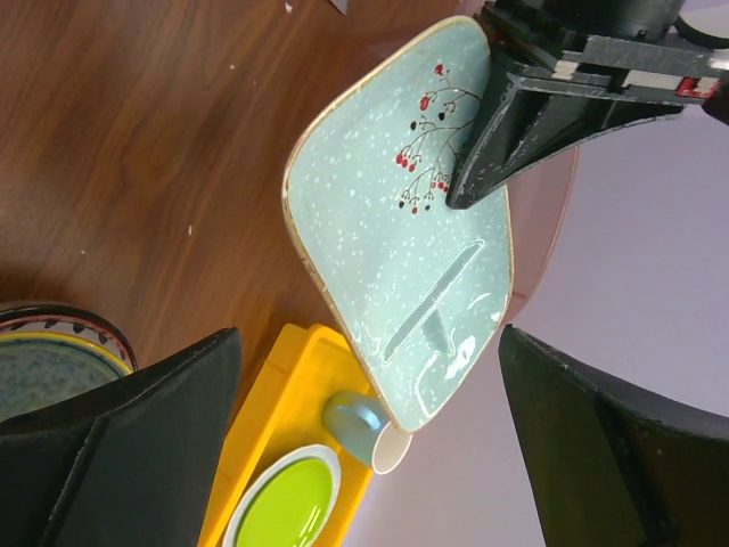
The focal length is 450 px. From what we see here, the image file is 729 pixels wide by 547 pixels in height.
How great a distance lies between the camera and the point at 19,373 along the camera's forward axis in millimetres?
221

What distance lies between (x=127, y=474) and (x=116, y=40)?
1.171 ft

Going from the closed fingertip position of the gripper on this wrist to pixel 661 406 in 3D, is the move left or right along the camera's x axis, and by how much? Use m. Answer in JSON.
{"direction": "right", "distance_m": 0.053}

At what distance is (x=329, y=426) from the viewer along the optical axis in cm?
60.2

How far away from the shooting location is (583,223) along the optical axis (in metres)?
0.730

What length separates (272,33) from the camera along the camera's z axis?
0.420m

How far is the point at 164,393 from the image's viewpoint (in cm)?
9.3

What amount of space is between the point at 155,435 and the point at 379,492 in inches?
29.82

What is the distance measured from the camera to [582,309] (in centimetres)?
69.0

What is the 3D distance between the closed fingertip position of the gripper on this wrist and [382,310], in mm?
96

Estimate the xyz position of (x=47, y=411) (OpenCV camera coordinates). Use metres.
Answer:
(-0.055, 0.022, 0.075)

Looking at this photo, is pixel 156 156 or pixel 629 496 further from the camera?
pixel 156 156

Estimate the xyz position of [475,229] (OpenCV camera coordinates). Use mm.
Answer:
(63, -31, 275)

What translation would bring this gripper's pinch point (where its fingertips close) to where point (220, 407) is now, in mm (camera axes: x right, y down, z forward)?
(-42, 18, -22)

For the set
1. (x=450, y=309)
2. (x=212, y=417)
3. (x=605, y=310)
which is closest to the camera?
(x=212, y=417)

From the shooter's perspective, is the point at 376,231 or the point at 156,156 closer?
the point at 376,231

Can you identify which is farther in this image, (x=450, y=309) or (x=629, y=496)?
(x=450, y=309)

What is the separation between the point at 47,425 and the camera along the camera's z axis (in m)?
0.068

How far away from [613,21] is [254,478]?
0.544 meters

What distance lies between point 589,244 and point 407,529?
0.546 meters

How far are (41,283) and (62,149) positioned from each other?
9.9cm

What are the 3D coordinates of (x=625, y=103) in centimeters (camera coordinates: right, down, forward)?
(12.1, -8.5, 21.2)

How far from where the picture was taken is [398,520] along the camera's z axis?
736 mm

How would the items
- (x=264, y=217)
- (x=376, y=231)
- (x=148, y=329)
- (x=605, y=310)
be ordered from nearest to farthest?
(x=376, y=231) → (x=148, y=329) → (x=264, y=217) → (x=605, y=310)

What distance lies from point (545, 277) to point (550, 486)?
677mm

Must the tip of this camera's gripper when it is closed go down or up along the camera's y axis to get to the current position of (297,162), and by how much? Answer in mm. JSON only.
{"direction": "up", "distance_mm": 61}

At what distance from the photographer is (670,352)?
610 millimetres
